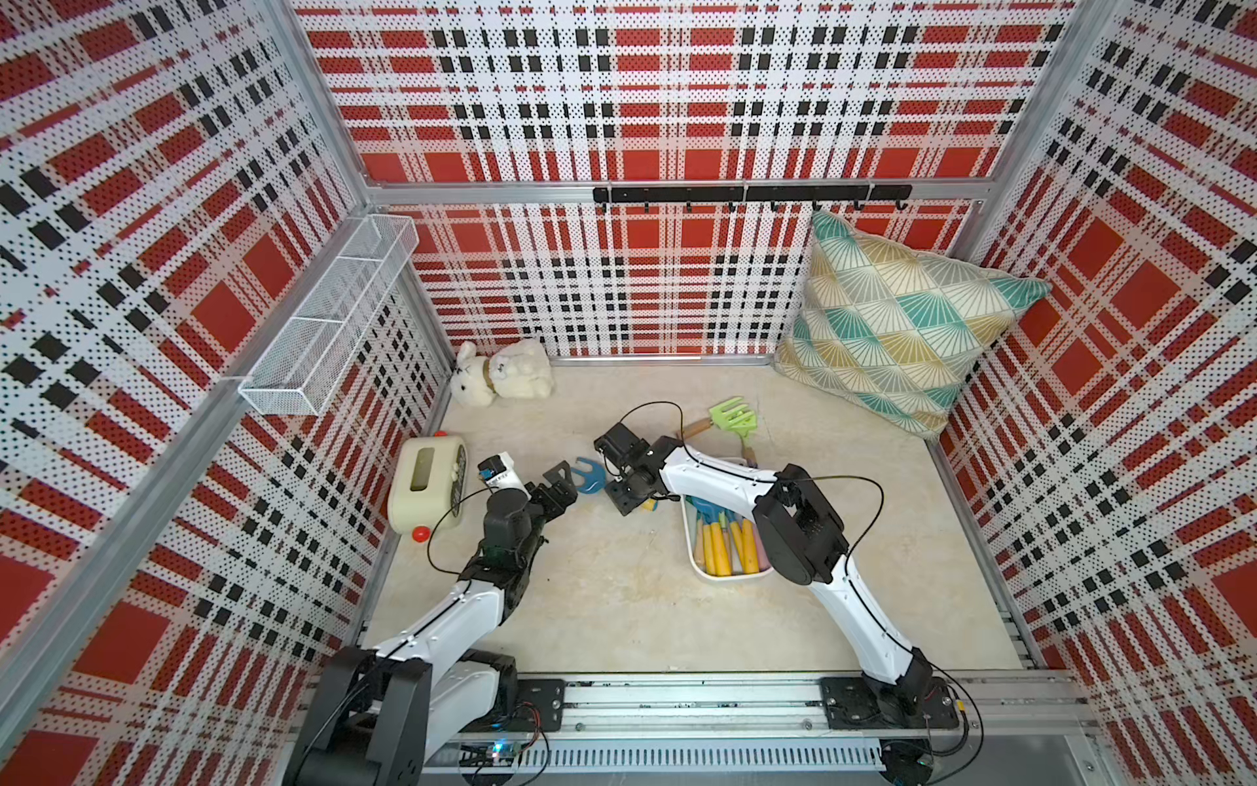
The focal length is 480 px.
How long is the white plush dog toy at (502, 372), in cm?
23.3
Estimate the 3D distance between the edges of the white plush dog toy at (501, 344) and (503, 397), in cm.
12.6
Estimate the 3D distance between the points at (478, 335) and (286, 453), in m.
0.57
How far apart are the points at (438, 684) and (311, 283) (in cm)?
63.4
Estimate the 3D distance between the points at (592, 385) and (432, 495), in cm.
46.0
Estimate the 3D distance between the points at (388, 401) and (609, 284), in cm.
54.4
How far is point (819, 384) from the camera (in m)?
1.13
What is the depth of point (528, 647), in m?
0.81
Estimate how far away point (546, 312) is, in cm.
118.1
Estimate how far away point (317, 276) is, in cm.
76.7
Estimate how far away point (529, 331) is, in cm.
123.8
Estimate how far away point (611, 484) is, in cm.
89.2
